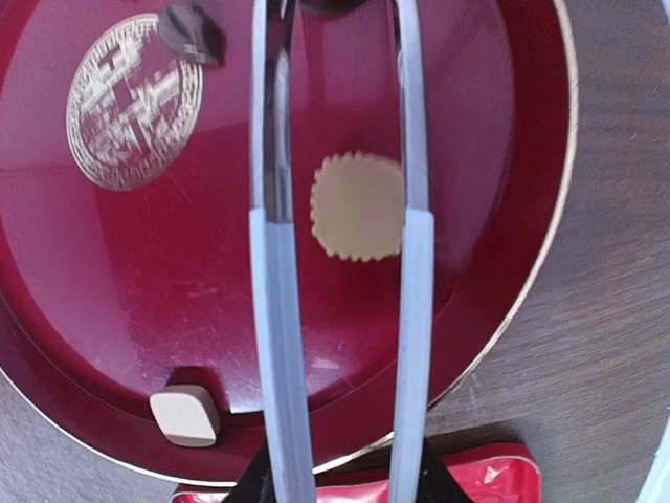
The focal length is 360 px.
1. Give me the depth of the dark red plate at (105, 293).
About 5.0 inches
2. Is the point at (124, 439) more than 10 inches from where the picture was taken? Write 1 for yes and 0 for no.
0
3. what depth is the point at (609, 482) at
About 5.0 inches
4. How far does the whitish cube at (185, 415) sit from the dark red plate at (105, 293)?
About 2.4 inches
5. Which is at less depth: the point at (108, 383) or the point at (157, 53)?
The point at (157, 53)
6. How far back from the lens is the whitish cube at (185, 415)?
About 4.8 inches
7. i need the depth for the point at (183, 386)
About 5.0 inches
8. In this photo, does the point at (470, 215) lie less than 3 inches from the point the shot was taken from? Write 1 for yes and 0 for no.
0
